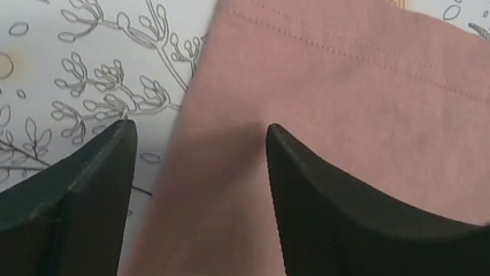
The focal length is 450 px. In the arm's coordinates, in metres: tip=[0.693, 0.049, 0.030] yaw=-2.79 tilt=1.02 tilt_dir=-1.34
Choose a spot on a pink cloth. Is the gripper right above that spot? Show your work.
Pink cloth: pixel (457, 122)
Where the gripper would land: (193, 132)
Offset right in the image ≈ 0.103 m
Offset up in the image ≈ 0.005 m
Image right, in the arm's axes = (cos(yaw), sin(yaw)) = (cos(-2.79), sin(-2.79)) = (-0.939, -0.344)
Image up, in the arm's axes = (-sin(yaw), cos(yaw)) = (0.344, -0.939)
Move = offset right × image right + offset up × image up = 0.103 × (-0.939, -0.344) + 0.005 × (0.344, -0.939) = (-0.095, -0.040) m
New position = tip + move = (0.693, 0.049) + (-0.095, -0.040) = (0.598, 0.009) m
Length of the move = √((-0.095)² + (-0.040)²) = 0.103 m
Lined up (within 0.02 m)? 0.103 ≥ 0.02, so no
